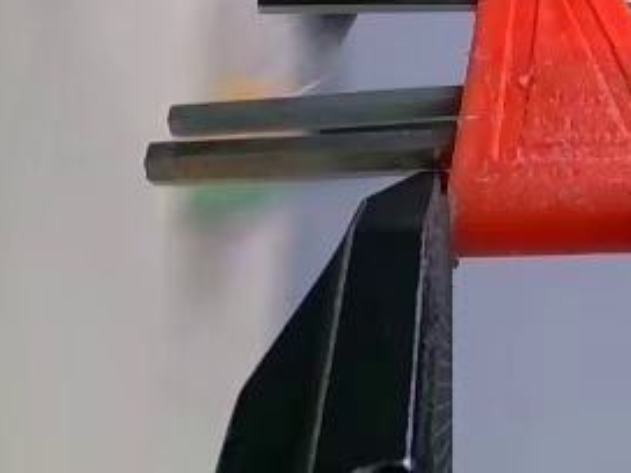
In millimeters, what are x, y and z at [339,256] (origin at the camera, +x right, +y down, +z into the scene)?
(2, 2, 79)

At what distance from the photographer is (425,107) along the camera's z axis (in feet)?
0.369

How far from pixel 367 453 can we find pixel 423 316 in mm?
13

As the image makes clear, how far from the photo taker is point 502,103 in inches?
4.14

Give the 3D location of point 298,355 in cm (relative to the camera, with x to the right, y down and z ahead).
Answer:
(-0.1, 0.9, 7.1)

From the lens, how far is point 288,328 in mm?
74

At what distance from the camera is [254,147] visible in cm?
11.2

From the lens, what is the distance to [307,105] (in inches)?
4.65

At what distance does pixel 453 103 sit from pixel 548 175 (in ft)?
0.068

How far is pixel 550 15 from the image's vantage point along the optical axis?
0.392ft

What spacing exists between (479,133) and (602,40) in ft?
0.083

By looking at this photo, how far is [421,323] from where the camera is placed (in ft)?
0.233

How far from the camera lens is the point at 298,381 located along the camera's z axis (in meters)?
0.069

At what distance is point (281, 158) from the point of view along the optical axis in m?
0.112

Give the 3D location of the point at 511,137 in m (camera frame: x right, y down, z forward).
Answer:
(0.022, -0.011, 0.100)
